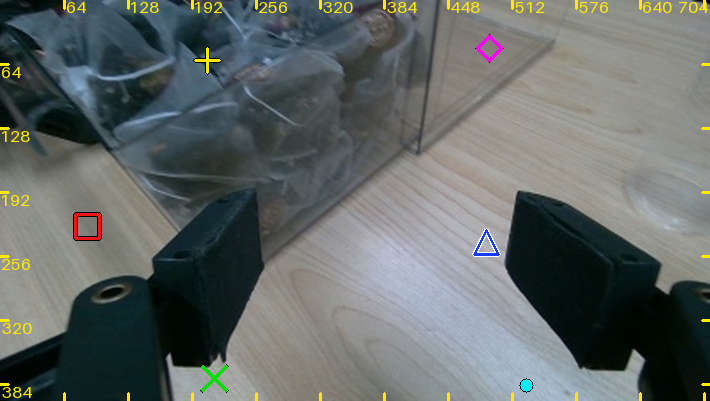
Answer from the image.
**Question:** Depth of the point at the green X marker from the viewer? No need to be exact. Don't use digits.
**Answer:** fifteen centimetres

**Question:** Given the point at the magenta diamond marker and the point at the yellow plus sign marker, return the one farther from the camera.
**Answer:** the point at the magenta diamond marker

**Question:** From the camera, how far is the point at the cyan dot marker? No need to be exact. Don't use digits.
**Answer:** fifteen centimetres

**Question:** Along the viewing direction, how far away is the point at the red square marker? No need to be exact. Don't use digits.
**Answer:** twenty-one centimetres

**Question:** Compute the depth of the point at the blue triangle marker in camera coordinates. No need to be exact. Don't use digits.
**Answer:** nineteen centimetres

